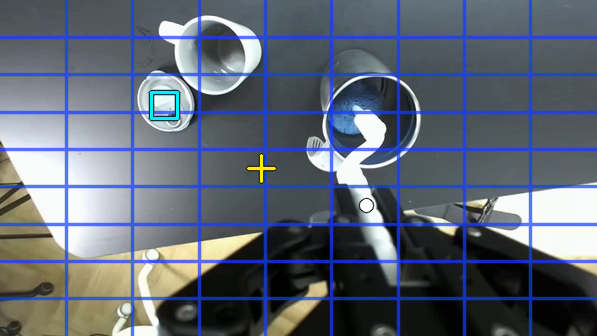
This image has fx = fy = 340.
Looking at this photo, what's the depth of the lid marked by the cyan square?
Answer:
~0.533 metres
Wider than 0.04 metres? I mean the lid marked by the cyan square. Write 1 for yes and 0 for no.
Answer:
1
